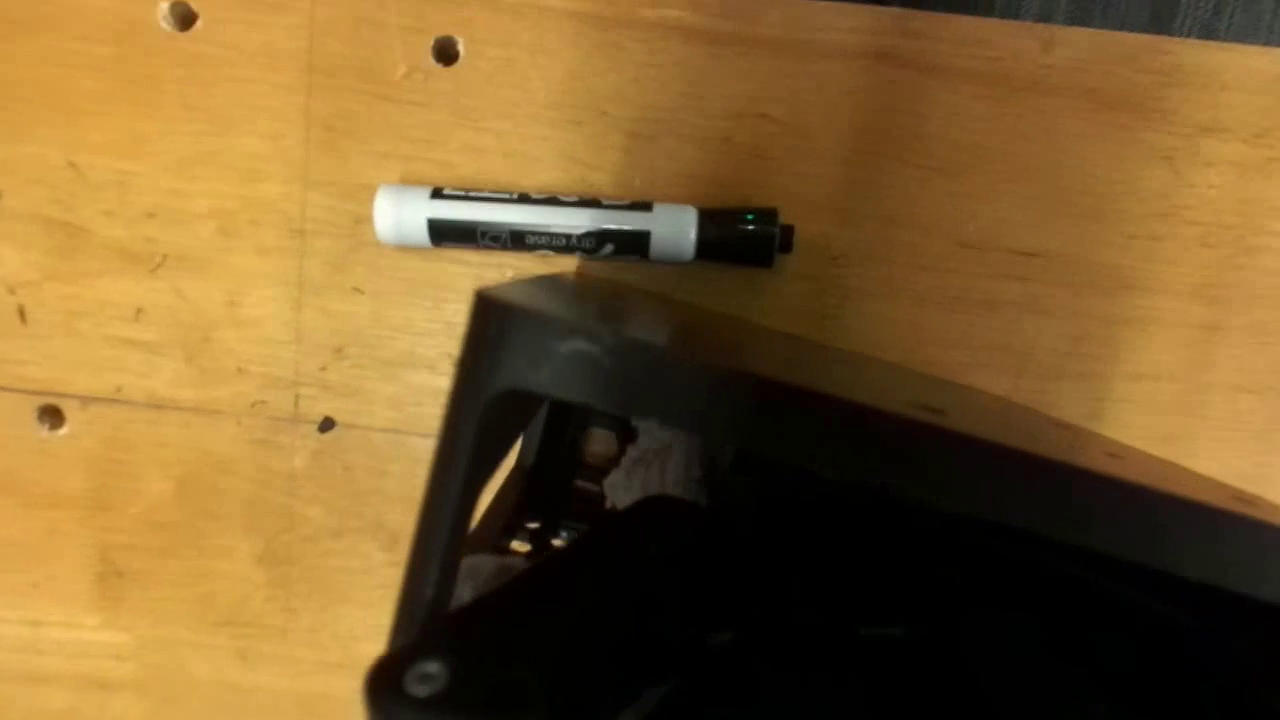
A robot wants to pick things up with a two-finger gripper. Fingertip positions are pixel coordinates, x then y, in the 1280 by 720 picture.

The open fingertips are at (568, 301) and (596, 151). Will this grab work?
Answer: Yes

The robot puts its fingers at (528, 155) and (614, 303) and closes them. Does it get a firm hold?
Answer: Yes

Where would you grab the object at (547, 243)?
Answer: [[575, 296], [582, 160]]

